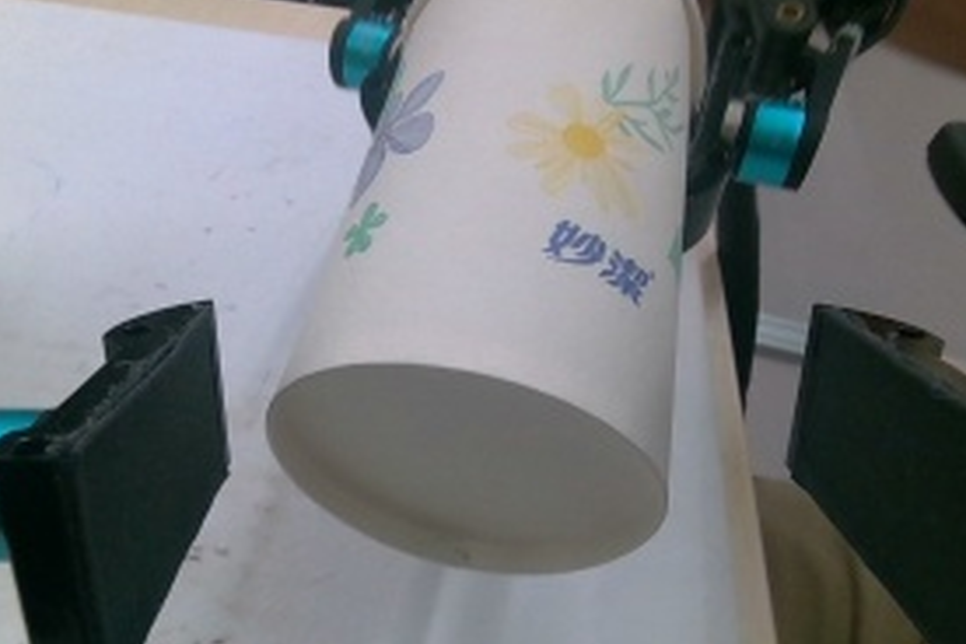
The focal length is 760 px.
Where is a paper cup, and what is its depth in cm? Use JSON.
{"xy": [470, 418], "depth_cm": 9.9}
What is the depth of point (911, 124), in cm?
182.4
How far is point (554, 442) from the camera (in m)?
0.099
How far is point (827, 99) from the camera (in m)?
0.149
